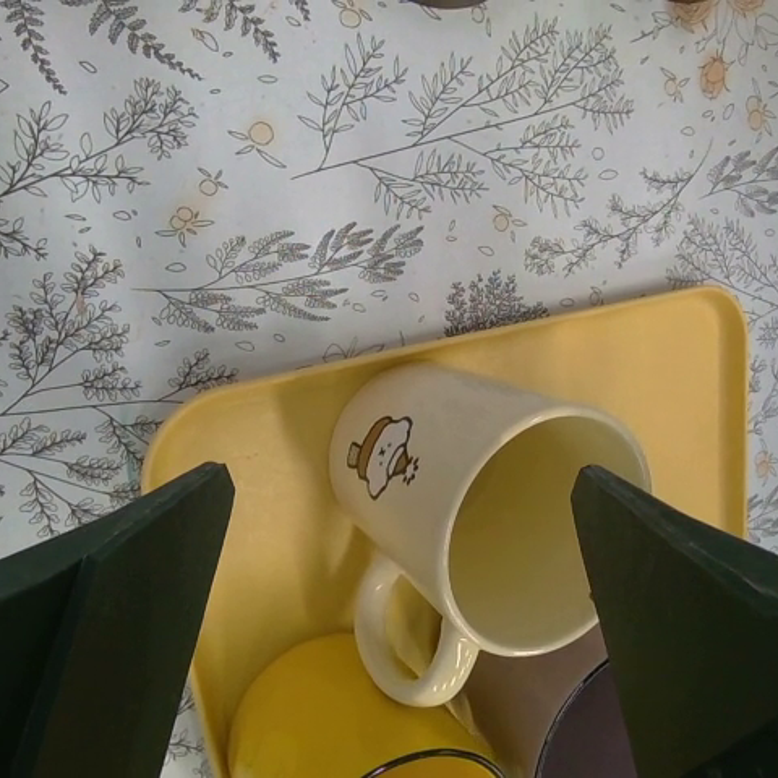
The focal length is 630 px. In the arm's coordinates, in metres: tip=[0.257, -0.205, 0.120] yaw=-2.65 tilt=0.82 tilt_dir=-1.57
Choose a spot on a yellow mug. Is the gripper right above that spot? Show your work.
Yellow mug: pixel (312, 717)
Where the gripper would land: (278, 402)
Offset right in the image ≈ -0.006 m (measured parallel to the ground, though from here the point appears right of the landing spot)
Offset up in the image ≈ -0.101 m
Image right, in the arm's axes = (cos(yaw), sin(yaw)) = (cos(-2.65), sin(-2.65)) = (-0.882, -0.472)
Image up, in the arm's axes = (-sin(yaw), cos(yaw)) = (0.472, -0.882)
Move = offset right × image right + offset up × image up = -0.006 × (-0.882, -0.472) + (-0.101) × (0.472, -0.882) = (-0.042, 0.092) m
New position = tip + move = (0.257, -0.205) + (-0.042, 0.092) = (0.215, -0.113) m
Length of the move = √((-0.042)² + 0.092²) = 0.101 m
Lined up (within 0.02 m)? 0.101 ≥ 0.02, so no
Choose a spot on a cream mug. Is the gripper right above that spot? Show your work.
Cream mug: pixel (453, 465)
Where the gripper would land: (278, 402)
Offset right in the image ≈ 0.026 m
Offset up in the image ≈ -0.006 m
Image right, in the arm's axes = (cos(yaw), sin(yaw)) = (cos(-2.65), sin(-2.65)) = (-0.882, -0.472)
Image up, in the arm's axes = (-sin(yaw), cos(yaw)) = (0.472, -0.882)
Move = offset right × image right + offset up × image up = 0.026 × (-0.882, -0.472) + (-0.006) × (0.472, -0.882) = (-0.026, -0.007) m
New position = tip + move = (0.257, -0.205) + (-0.026, -0.007) = (0.231, -0.212) m
Length of the move = √((-0.026)² + (-0.007)²) = 0.027 m
Lined up (within 0.02 m)? 0.027 ≥ 0.02, so no
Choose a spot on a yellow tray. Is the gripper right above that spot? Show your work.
Yellow tray: pixel (658, 360)
Where the gripper would land: (278, 402)
Offset right in the image ≈ 0.200 m
Offset up in the image ≈ 0.007 m
Image right, in the arm's axes = (cos(yaw), sin(yaw)) = (cos(-2.65), sin(-2.65)) = (-0.882, -0.472)
Image up, in the arm's axes = (-sin(yaw), cos(yaw)) = (0.472, -0.882)
Move = offset right × image right + offset up × image up = 0.200 × (-0.882, -0.472) + 0.007 × (0.472, -0.882) = (-0.173, -0.101) m
New position = tip + move = (0.257, -0.205) + (-0.173, -0.101) = (0.084, -0.306) m
Length of the move = √((-0.173)² + (-0.101)²) = 0.200 m
Lined up (within 0.02 m)? 0.200 ≥ 0.02, so no
